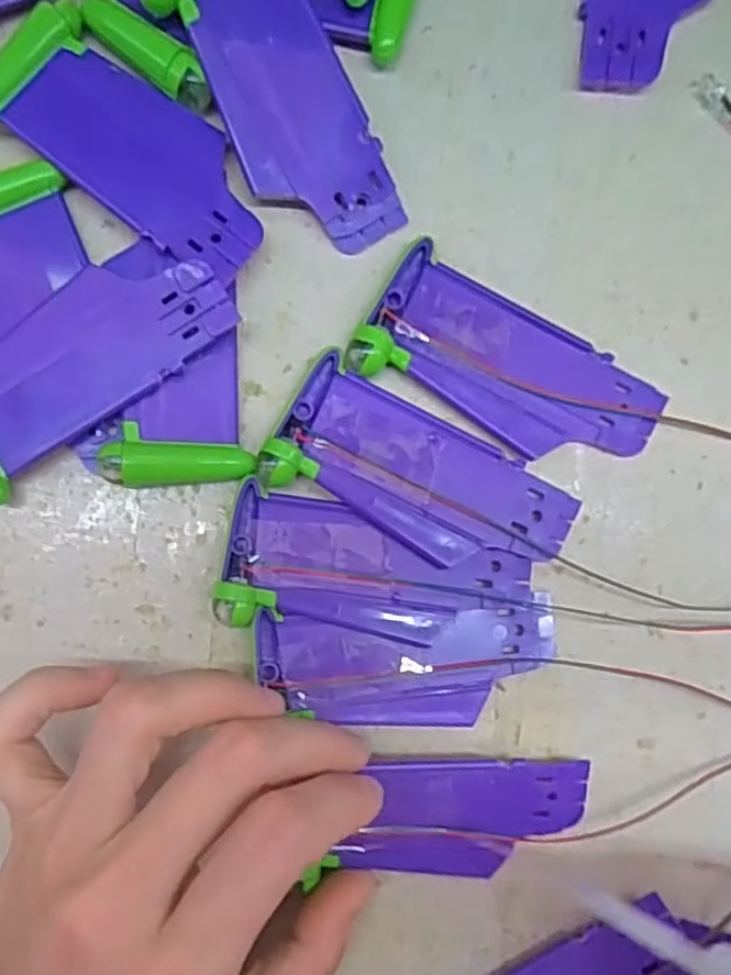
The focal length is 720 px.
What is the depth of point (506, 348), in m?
0.208
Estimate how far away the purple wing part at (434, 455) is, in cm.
21.1
